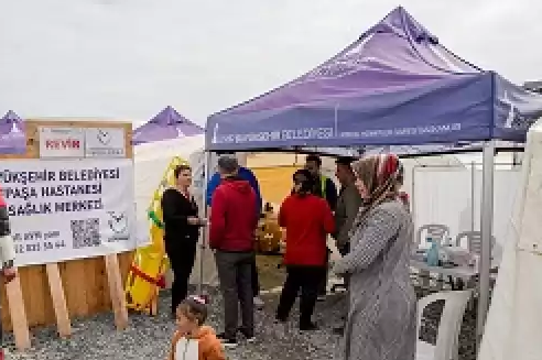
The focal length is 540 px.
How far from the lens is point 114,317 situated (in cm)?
590

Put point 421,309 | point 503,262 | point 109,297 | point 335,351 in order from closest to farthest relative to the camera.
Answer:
point 503,262 → point 421,309 → point 335,351 → point 109,297

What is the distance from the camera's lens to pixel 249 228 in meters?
5.12

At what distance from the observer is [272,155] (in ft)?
38.1

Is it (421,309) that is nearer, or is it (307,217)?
(421,309)

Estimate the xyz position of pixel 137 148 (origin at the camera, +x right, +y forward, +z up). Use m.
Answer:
(-2.03, 8.07, 0.49)

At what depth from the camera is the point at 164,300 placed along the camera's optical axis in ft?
22.1

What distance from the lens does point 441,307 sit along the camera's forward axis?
382 centimetres

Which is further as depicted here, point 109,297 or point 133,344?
point 109,297

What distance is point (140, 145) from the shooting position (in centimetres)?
828

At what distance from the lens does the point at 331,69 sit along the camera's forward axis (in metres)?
5.42

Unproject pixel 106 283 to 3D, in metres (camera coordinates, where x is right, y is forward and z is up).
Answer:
(-1.89, 6.01, -1.19)

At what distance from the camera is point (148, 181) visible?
7391 mm

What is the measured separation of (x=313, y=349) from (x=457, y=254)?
1.98 m

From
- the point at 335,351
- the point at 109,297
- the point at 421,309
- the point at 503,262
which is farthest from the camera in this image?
the point at 109,297

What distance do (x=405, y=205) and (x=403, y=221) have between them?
0.62 feet

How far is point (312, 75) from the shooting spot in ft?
18.2

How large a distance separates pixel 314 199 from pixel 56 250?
8.88 ft

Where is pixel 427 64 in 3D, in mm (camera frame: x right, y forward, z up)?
(1453, 5344, 1079)

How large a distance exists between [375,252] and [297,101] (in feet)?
7.72

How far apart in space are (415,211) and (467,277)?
4.43 m

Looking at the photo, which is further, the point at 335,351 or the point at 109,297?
the point at 109,297

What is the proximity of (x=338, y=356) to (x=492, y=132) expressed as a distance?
238 centimetres
